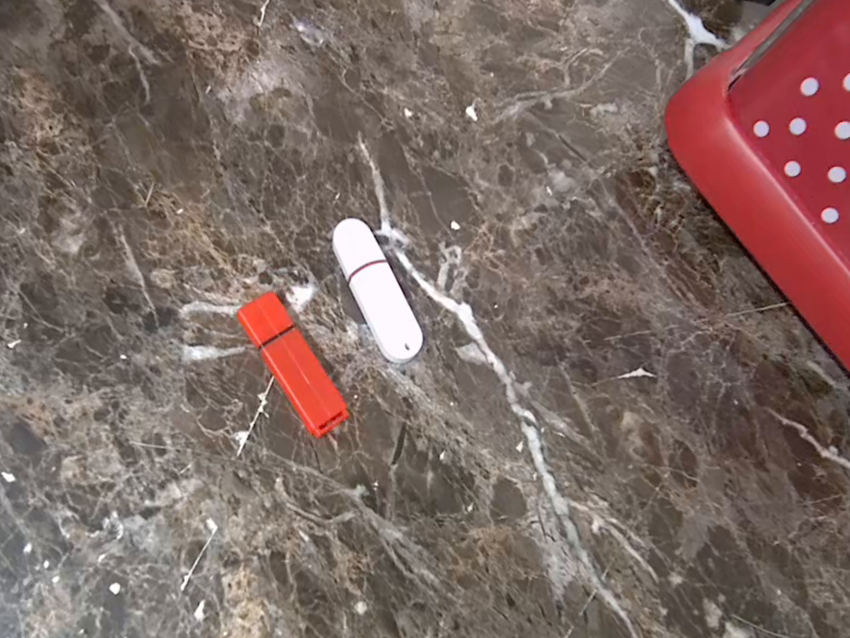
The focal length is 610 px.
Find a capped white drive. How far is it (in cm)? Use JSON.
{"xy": [377, 292], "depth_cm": 24.7}
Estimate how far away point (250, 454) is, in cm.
23.0
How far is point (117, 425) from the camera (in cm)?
22.3
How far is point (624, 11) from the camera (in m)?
0.32
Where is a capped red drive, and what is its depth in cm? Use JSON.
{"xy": [291, 361], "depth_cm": 23.4}
